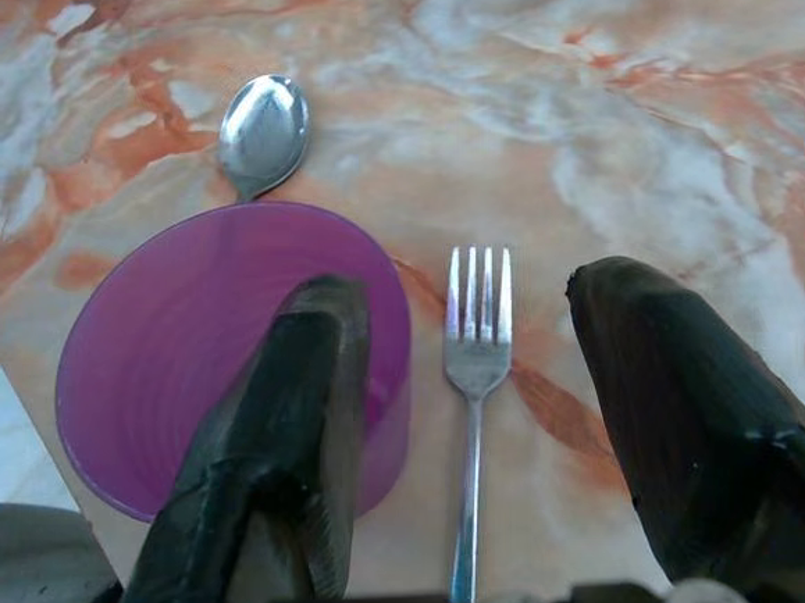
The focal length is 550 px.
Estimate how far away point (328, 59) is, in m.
0.29
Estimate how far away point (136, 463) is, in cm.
12.2
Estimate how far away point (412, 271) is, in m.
0.21
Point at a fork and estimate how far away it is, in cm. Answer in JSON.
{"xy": [473, 381], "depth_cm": 18.5}
